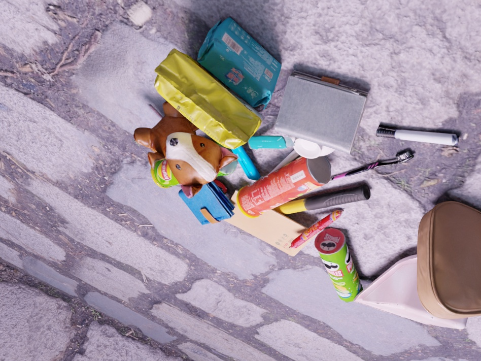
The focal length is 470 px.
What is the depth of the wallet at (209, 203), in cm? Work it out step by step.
Opposite edges: (178, 191), (233, 214)
Actual size across the view ≈ 13.8 cm
Size in pixels = √((233 − 178)² + (214 − 191)²) = 60 px
Depth = focal length × actual size / size in pixels = 470 × 13.8 / 60 = 108.1 cm
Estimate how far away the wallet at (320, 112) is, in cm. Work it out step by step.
Opposite edges: (282, 98), (360, 121)
Actual size across the view ≈ 13.0 cm
Size in pixels = √((360 − 282)² + (121 − 98)²) = 81 px
Depth = focal length × actual size / size in pixels = 470 × 13.0 / 81 = 75.4 cm
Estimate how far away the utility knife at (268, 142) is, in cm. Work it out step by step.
Opposite edges: (247, 142), (293, 142)
Actual size across the view ≈ 8.4 cm
Size in pixels = 293 − 247 = 46 px
Depth = focal length × actual size / size in pixels = 470 × 8.4 / 46 = 85.8 cm
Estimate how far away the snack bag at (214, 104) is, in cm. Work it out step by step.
Opposite edges: (159, 64), (251, 137)
Actual size across the view ≈ 18.3 cm
Size in pixels = √((251 − 159)² + (137 − 64)²) = 117 px
Depth = focal length × actual size / size in pixels = 470 × 18.3 / 117 = 73.5 cm
